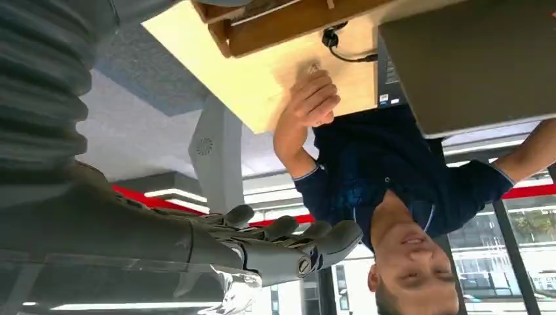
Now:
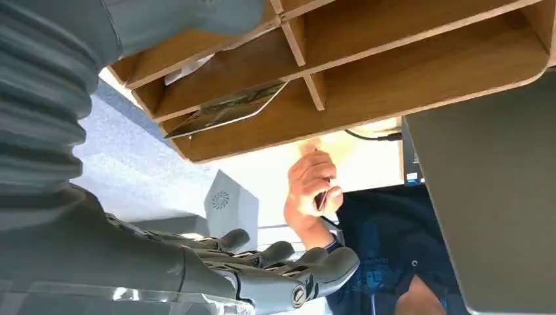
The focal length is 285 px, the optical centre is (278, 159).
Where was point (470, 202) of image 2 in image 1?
[430, 83]
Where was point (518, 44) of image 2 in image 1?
out of view
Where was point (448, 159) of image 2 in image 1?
[416, 59]
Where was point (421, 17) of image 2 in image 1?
out of view
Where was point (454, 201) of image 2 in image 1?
[420, 84]
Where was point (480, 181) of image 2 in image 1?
[438, 70]
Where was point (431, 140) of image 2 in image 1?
[403, 48]
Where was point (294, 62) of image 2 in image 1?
out of view
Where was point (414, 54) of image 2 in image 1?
out of view
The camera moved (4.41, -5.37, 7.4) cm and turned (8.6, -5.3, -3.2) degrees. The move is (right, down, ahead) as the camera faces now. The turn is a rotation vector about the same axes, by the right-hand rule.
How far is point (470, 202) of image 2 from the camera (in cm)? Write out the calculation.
Same point in image 1: (430, 83)
Lens distortion: small
With the camera's turn undone = (430, 83) rotated by (-8.6, 5.3, 3.2) degrees = (464, 134)
Parallax in y = 134 - 202 = -68 px
Pixels from centre = 134 - 159 = -25 px
Depth = (focal length * move down - pixels from centre * move ahead) / parallax = (285 * (-5.37) - (-25) * 7.4) / (-68) = (-1530.45 - (-185)) / (-68) = -1345.45 / (-68) = 19.8 cm
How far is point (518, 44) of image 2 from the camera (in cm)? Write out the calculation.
Same point in image 1: out of view, so can't triangulate
Estimated depth: about 12.3 cm
